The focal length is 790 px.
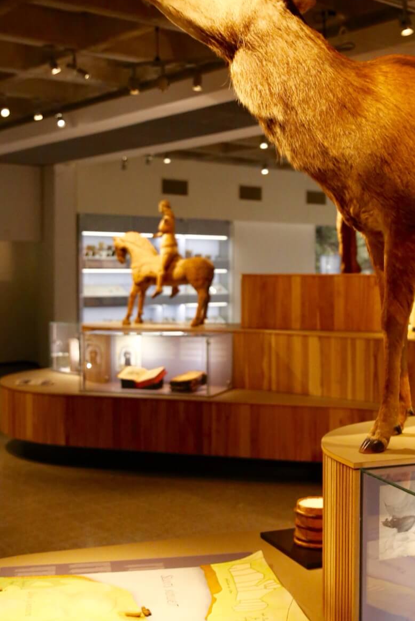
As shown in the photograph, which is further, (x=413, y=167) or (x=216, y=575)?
(x=216, y=575)

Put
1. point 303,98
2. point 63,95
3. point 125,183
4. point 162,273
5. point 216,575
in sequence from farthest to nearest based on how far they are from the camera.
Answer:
point 125,183 > point 63,95 > point 162,273 > point 216,575 > point 303,98

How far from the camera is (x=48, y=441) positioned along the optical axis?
635cm

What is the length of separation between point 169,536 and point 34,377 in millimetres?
3125

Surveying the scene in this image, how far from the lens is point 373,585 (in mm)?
2071

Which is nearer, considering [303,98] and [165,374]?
[303,98]

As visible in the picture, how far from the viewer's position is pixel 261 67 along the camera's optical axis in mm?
1894

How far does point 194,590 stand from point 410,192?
131 cm

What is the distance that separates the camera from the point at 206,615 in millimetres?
2186

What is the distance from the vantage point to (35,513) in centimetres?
503

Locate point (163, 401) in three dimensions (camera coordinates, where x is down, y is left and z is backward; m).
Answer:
(0.68, 0.32, -6.03)

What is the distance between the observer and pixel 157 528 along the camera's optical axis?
15.3ft

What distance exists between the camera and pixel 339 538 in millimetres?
2159

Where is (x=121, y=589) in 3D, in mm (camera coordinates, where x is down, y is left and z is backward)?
(825, 251, -2386)

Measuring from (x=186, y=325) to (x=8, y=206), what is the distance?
5.72m

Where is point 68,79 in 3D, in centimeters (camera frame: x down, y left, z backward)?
(-227, 136, -783)

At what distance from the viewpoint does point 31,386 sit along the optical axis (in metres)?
6.65

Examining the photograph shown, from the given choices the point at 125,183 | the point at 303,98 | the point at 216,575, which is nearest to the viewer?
the point at 303,98

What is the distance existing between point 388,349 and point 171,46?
5.34 metres

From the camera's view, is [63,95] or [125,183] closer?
[63,95]

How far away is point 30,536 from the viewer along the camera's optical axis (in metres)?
4.54

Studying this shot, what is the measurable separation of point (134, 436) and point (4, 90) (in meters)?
4.10

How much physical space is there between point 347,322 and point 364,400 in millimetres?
651
